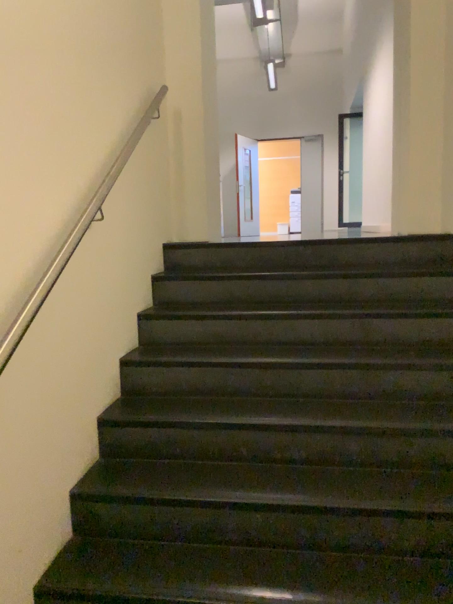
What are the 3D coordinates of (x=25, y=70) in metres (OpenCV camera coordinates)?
(-0.59, -0.66, 1.48)

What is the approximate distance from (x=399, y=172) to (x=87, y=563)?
2672 millimetres

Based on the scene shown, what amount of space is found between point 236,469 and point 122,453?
1.51 ft

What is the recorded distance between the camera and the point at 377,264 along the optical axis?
2.67 metres

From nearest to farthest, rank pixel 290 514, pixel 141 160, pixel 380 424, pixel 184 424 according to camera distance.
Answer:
pixel 290 514, pixel 380 424, pixel 184 424, pixel 141 160

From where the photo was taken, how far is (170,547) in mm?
1684

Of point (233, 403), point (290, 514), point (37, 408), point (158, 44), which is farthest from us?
point (158, 44)

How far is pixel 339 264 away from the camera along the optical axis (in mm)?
2709

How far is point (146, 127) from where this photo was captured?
2.58 m

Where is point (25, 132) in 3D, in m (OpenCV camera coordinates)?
(-0.59, -0.48, 1.48)

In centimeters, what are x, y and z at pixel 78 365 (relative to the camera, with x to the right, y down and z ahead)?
(-53, 25, 181)

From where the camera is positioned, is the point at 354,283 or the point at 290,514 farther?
the point at 354,283

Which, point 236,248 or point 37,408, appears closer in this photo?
point 37,408

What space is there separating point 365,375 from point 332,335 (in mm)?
274

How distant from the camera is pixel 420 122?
296 centimetres

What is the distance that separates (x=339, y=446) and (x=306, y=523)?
0.33 metres

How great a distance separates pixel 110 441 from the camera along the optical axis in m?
1.99

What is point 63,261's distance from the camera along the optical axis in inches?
64.4

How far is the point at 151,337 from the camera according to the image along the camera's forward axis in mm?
2447

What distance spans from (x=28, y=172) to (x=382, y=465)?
1548 millimetres

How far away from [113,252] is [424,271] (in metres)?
1.56

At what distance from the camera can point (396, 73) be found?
327 centimetres

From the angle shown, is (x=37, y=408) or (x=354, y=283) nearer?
(x=37, y=408)
